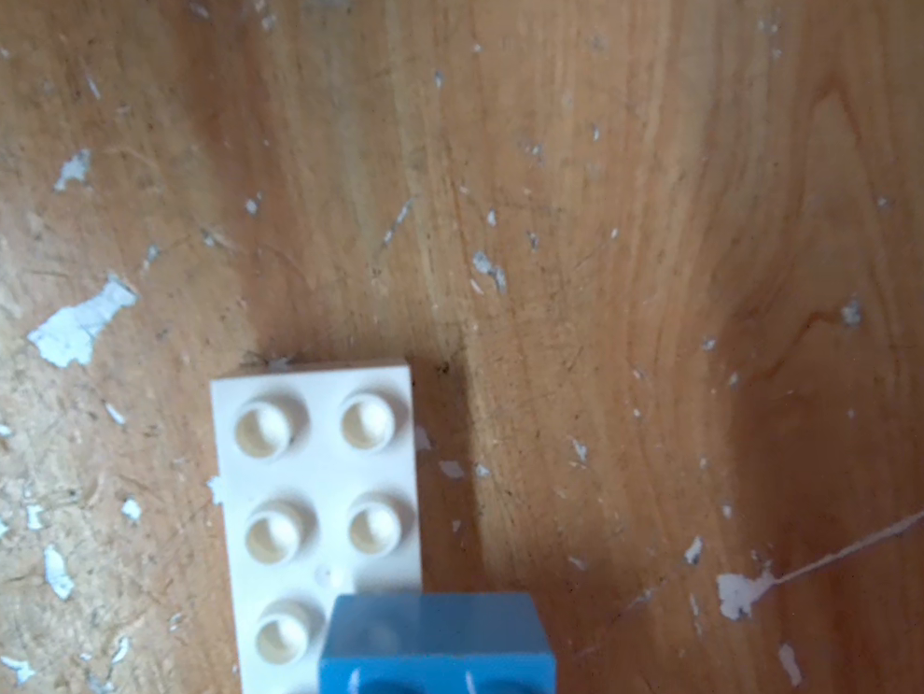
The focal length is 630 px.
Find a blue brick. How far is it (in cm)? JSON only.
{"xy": [434, 664], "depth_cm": 8.3}
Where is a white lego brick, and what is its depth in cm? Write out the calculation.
Location: (310, 431)
Endpoints: (230, 573), (420, 558)
Apparent size = √((420 - 230)² + (573 - 558)²) = 191 px
True size ≈ 3.2 cm
Depth = focal length × true size / apparent size = 630 × 3.2 / 191 = 10.6 cm
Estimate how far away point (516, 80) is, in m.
0.121
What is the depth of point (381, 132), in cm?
12.0
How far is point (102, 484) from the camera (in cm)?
12.3
